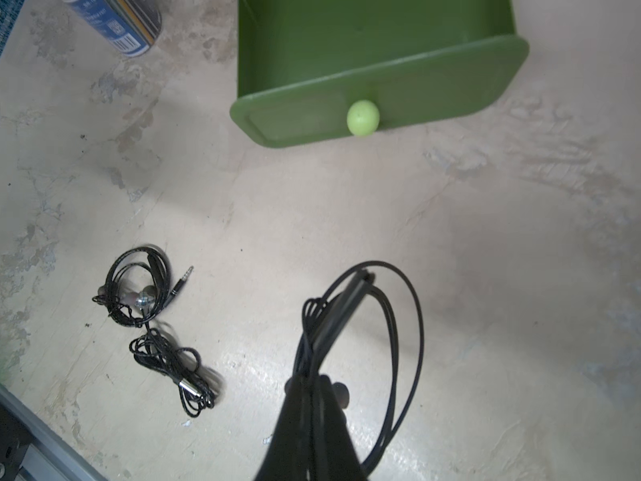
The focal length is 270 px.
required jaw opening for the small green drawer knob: 2.4 centimeters
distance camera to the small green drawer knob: 19.9 centimeters
